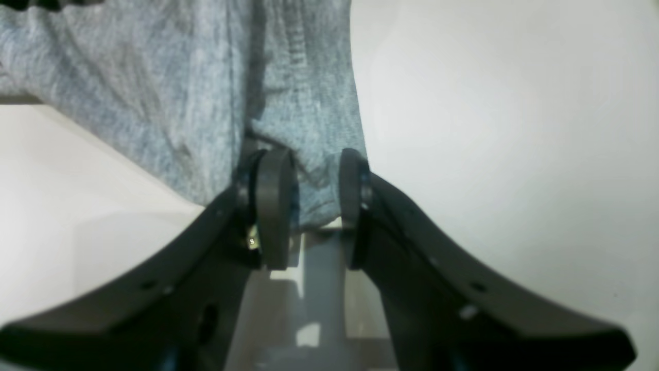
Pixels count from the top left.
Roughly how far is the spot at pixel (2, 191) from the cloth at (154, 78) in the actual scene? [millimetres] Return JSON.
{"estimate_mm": 87}
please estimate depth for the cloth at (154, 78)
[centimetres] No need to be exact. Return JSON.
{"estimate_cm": 10}
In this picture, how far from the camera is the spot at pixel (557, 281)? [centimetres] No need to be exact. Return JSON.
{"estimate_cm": 13}
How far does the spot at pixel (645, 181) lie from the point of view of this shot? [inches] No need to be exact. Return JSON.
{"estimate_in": 5}
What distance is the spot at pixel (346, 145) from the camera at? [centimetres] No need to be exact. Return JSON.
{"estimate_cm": 11}
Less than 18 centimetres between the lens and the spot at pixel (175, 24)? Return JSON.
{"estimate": true}
